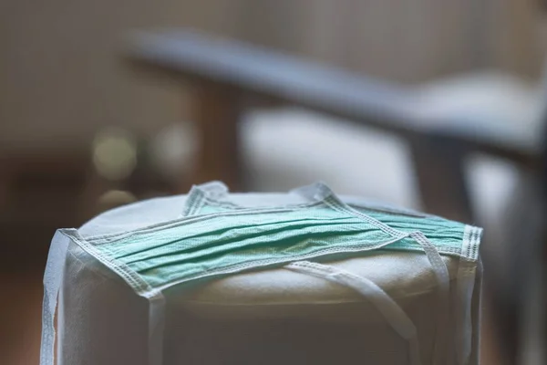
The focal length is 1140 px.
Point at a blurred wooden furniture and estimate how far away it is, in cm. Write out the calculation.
Location: (320, 92)
Opposite edges: (127, 52), (535, 165)
Apparent size = √((535 − 127)² + (165 − 52)²) = 423 px
Physical size ≈ 55.0 cm
Distance from the camera = focal length × physical size ÷ apparent size = 1140 × 55.0 ÷ 423 = 148.2 cm
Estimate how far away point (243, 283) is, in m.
0.863
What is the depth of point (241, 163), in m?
1.496
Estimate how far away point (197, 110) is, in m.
1.544
